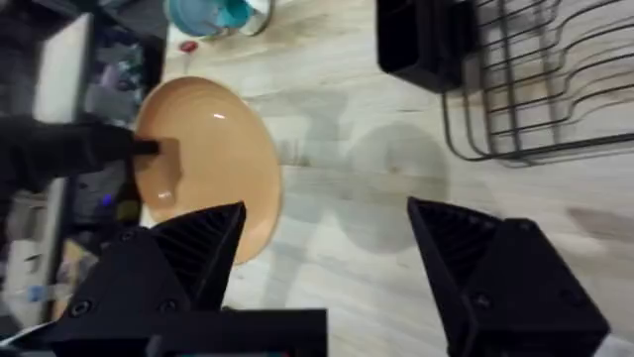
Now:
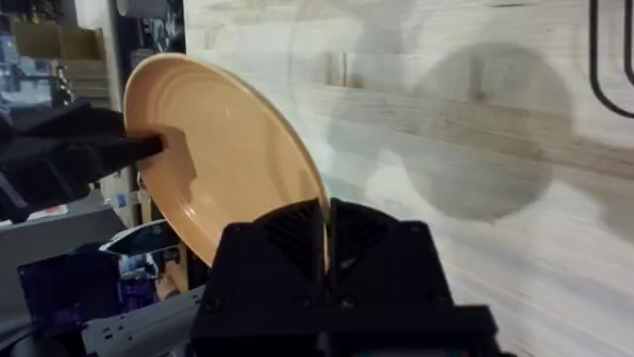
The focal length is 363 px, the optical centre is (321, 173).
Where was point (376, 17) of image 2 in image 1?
[322, 115]
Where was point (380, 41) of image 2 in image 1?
[324, 132]
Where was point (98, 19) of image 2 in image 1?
[58, 114]
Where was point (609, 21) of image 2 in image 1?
[465, 121]
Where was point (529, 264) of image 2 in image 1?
hidden
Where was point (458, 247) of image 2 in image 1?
[382, 291]
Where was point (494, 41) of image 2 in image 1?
[401, 132]
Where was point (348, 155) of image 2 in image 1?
[294, 221]
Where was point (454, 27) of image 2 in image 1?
[375, 123]
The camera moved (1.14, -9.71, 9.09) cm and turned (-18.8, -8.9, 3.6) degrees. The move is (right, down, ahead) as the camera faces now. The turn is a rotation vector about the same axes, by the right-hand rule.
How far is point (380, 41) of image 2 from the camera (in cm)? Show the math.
Same point in image 1: (324, 132)
Lens distortion: small
With the camera's turn undone = (324, 132) rotated by (18.8, 8.9, -3.6) degrees = (378, -2)
Shift in y = -2 - 41 = -43 px
Pixels from centre = -2 - 173 = -175 px
Depth = (focal length * move down - pixels from centre * move ahead) / shift = (363 * (-9.71) - (-175) * 9.09) / (-43) = (-3524.73 - (-1590.75)) / (-43) = -1933.98 / (-43) = 45.0 cm
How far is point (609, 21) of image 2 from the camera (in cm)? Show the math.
Same point in image 1: (465, 121)
Lens distortion: small
With the camera's turn undone = (465, 121) rotated by (18.8, 8.9, -3.6) degrees = (550, -36)
Shift in x = 550 - 609 = -59 px
Pixels from centre = 550 - 321 = 229 px
Depth = (focal length * move right - pixels from centre * move ahead) / shift = (363 * 1.14 - 229 * 9.09) / (-59) = (413.82 - 2081.61) / (-59) = -1667.79 / (-59) = 28.3 cm
